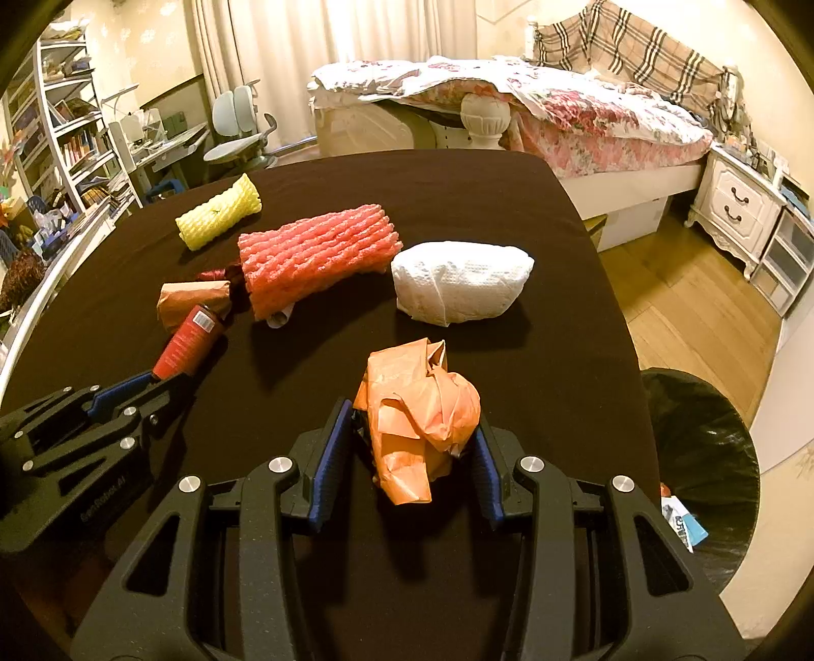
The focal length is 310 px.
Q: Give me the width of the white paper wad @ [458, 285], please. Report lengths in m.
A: 0.037 m
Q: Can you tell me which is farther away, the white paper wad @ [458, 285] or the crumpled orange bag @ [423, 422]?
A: The white paper wad
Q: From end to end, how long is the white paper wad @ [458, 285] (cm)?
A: 5.9 cm
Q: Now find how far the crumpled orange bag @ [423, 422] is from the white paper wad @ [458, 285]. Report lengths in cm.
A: 6.9 cm
